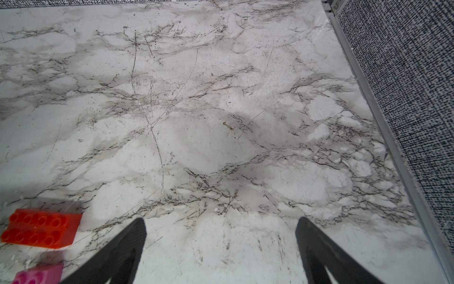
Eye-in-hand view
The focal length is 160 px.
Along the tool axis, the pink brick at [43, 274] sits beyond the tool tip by 0.024 meters.
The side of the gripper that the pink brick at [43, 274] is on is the left.
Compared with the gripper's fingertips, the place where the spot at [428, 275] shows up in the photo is lower.
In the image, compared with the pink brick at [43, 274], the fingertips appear higher.
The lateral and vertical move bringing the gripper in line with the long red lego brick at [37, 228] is 0.208 meters left and 0.076 meters down.
